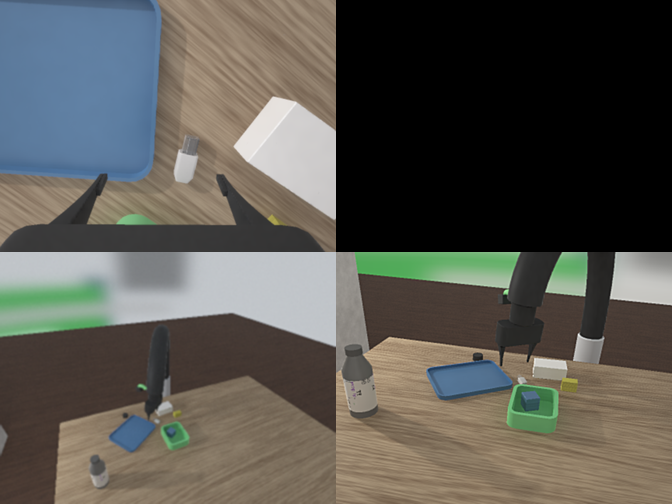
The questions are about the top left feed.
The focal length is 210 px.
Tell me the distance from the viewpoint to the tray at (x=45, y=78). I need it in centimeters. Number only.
17.3

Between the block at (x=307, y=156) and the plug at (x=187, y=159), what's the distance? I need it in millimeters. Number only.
89

